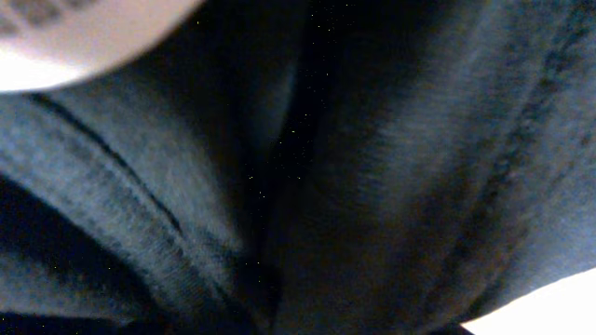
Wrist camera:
Please tell me the depth of the spot at pixel (183, 285) as seen from the camera.
1. 6.0 centimeters
2. 8.6 centimeters
1
Looking at this photo, what's the depth of the spot at pixel (181, 287)?
1. 6.0 centimeters
2. 11.6 centimeters
3. 3.1 centimeters
1
Measure the straight-line distance from the spot at pixel (211, 260) to the spot at pixel (153, 314).
1.7 centimeters.
